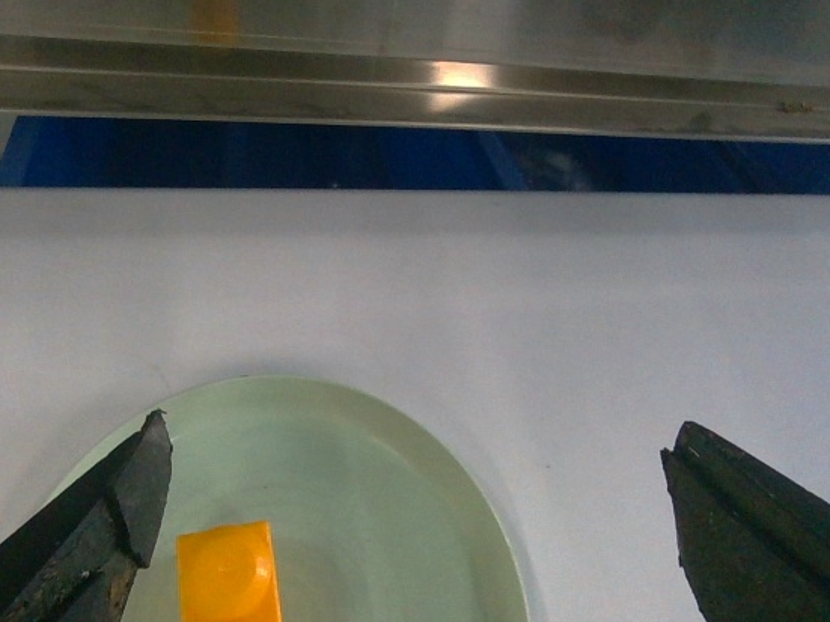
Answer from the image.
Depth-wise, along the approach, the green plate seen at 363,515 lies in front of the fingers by 9.4 centimetres.
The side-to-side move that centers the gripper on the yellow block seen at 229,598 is 4.5 centimetres to the left.
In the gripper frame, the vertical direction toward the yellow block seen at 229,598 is down.
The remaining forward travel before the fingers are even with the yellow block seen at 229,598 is 3.1 centimetres.
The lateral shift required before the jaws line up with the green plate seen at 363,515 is 0.7 centimetres to the left.
